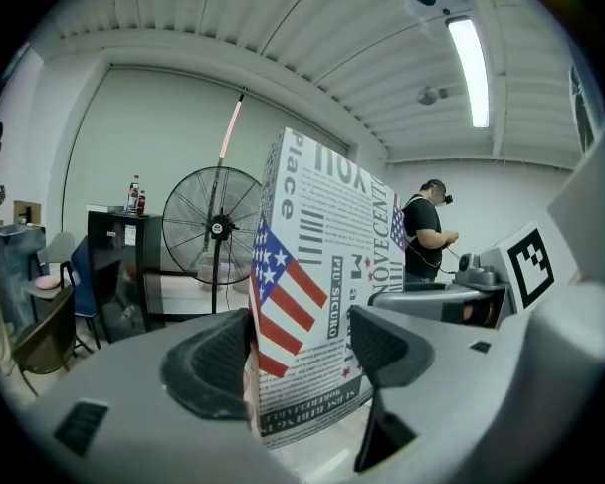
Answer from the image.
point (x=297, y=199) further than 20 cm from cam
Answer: no
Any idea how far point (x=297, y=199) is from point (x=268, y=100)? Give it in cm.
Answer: That's roughly 203 cm.
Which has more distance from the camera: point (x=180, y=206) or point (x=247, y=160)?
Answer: Point (x=247, y=160) is the farther one.
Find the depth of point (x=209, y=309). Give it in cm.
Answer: It's about 128 cm away.
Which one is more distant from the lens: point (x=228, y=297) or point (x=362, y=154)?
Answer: Point (x=362, y=154) sits farther back.
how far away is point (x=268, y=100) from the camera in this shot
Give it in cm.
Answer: About 128 cm.
